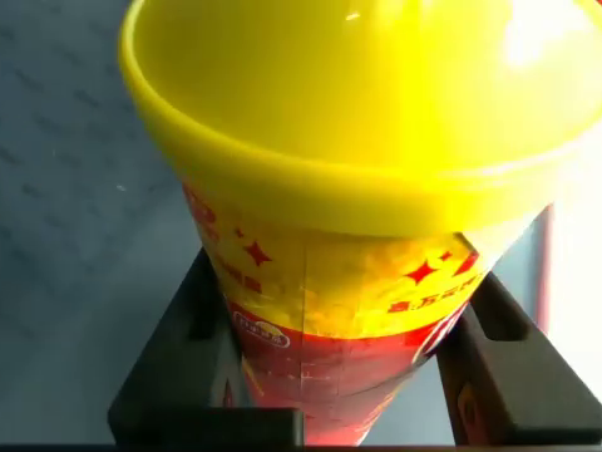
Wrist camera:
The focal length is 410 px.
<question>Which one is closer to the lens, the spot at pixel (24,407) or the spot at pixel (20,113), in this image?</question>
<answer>The spot at pixel (20,113)</answer>
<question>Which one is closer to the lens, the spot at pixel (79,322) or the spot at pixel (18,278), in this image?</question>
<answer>The spot at pixel (18,278)</answer>
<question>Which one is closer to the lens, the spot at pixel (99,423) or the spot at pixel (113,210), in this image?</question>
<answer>The spot at pixel (99,423)</answer>
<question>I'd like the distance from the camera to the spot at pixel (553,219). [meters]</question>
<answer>0.323 m</answer>
